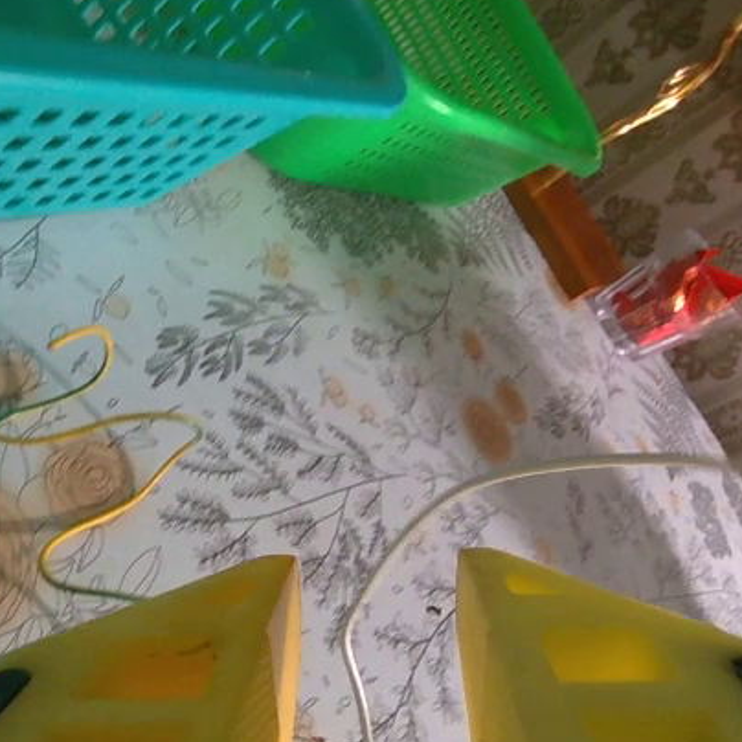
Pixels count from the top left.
The teal basket at [2, 39]: left or right of the hand?
A) left
B) right
Answer: A
If the hand keeps moving straight where it points, how far until the fingertips are level with the teal basket at [2, 39]? A rough figure will do.
Answer: 2 in
